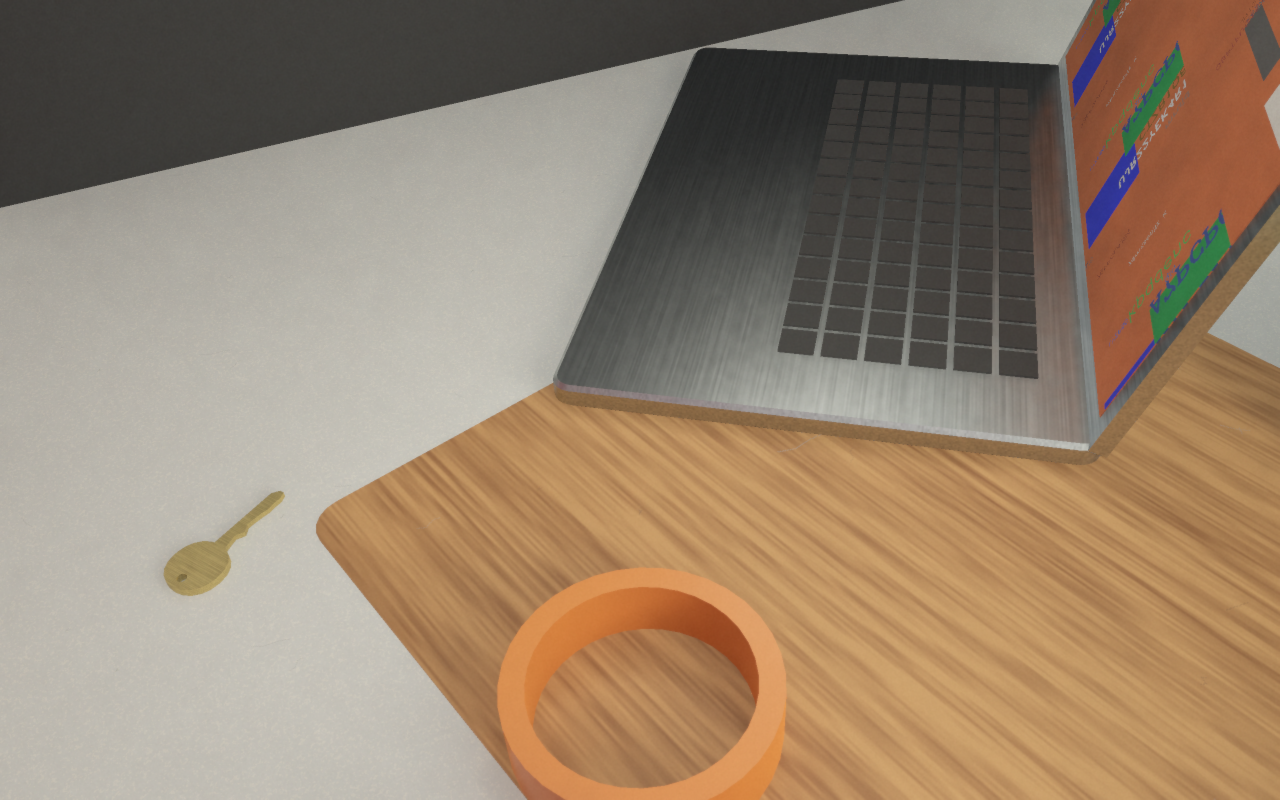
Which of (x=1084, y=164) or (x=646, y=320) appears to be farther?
(x=1084, y=164)

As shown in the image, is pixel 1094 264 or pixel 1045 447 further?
pixel 1094 264

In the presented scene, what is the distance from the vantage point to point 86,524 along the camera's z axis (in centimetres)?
46.6

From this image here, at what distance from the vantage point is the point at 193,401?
520mm

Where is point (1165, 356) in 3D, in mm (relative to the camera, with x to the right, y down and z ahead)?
(192, -16, 413)

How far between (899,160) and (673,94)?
16.8 cm

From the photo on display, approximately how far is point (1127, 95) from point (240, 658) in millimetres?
469

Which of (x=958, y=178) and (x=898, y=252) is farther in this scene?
(x=958, y=178)

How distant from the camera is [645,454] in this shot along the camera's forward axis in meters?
0.478

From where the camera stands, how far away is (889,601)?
414 millimetres

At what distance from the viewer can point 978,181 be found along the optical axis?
59.7cm

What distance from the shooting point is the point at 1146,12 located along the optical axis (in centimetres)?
56.0

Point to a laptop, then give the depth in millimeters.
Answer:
[944, 236], 562 millimeters

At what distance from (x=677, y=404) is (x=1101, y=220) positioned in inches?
8.57

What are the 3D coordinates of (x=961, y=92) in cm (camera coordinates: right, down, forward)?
(19.1, -18.2, 67.3)

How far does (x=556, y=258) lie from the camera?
58.9 centimetres

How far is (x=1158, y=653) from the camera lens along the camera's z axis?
1.284ft

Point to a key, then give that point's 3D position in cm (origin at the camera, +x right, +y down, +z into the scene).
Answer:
(212, 556), at (-16.7, 6.1, 44.4)

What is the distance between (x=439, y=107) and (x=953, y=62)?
0.323 metres
